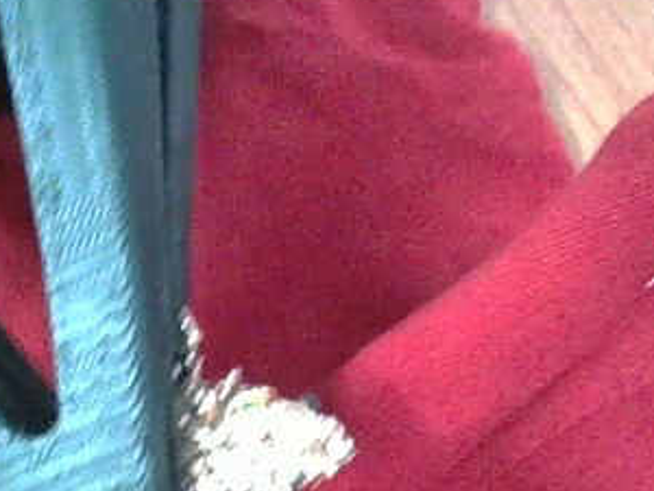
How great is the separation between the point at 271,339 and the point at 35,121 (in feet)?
0.221

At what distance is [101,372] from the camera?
0.080 meters

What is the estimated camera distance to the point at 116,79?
0.079 meters

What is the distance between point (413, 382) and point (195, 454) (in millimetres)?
32

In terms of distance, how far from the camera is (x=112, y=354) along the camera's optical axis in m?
0.080

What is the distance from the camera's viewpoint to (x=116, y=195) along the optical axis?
78 millimetres

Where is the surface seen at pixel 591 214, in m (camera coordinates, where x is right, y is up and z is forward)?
(0.033, 0.004, 0.113)

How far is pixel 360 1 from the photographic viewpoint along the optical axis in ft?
0.578

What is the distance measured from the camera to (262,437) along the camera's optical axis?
88 millimetres

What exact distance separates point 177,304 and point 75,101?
0.025 meters

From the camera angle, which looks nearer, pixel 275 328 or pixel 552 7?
pixel 275 328

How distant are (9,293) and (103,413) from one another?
0.063 meters

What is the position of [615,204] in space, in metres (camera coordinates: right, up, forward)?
(0.036, 0.005, 0.113)

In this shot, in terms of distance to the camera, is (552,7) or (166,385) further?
(552,7)

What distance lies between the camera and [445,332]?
107 mm

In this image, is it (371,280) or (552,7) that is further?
(552,7)

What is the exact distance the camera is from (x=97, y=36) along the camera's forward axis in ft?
0.250
